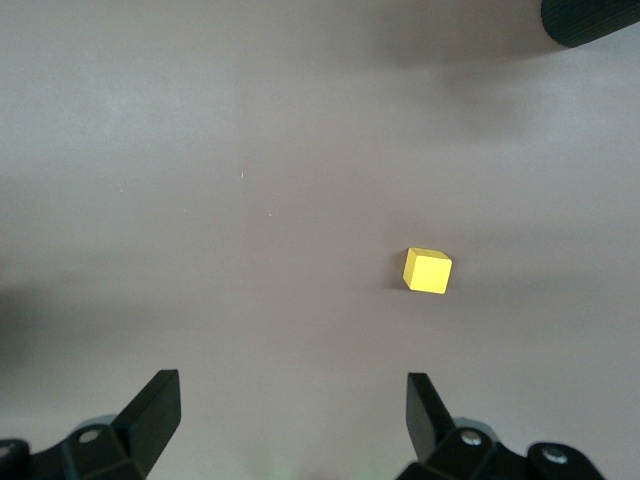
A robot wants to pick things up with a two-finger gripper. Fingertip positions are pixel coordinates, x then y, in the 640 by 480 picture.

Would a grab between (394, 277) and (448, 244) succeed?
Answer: Yes

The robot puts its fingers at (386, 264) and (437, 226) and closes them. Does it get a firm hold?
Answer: No

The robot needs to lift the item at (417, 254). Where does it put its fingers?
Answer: [[396, 260], [455, 271]]

